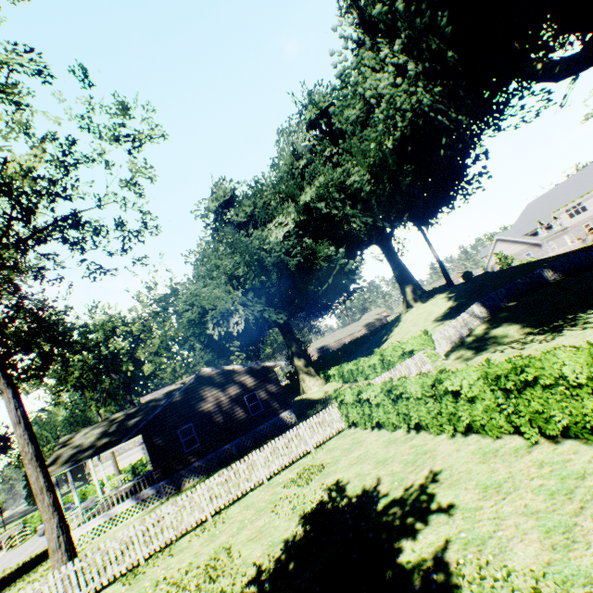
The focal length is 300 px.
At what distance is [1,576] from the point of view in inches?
784

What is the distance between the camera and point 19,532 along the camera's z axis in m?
31.7

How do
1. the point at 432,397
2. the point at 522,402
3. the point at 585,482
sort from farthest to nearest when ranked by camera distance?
1. the point at 432,397
2. the point at 522,402
3. the point at 585,482

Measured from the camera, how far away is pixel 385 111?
13508 millimetres

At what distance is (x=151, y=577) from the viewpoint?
9484 mm

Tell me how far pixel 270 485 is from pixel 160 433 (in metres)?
11.4

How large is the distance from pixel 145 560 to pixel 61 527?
3.68 metres

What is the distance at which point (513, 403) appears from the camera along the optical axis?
685cm

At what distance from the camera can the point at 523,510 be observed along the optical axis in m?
5.20

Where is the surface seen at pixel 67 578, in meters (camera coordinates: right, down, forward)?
(-7.74, 9.52, 10.01)

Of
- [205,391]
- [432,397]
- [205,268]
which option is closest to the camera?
[432,397]

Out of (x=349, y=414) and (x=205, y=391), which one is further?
(x=205, y=391)

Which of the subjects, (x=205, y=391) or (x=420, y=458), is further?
(x=205, y=391)

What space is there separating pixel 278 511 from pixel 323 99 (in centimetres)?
3731

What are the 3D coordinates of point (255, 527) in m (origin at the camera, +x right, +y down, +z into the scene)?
(-1.31, 7.33, 9.40)

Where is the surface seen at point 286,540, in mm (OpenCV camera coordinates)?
(-257, 6456, 7840)

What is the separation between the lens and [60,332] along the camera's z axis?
17953 mm

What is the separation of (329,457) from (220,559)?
17.3 feet

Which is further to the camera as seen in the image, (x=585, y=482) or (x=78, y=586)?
(x=78, y=586)

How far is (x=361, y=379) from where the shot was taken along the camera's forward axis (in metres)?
27.0

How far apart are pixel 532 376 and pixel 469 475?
271cm

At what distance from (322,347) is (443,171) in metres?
41.9

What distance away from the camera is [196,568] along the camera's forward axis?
8.64m
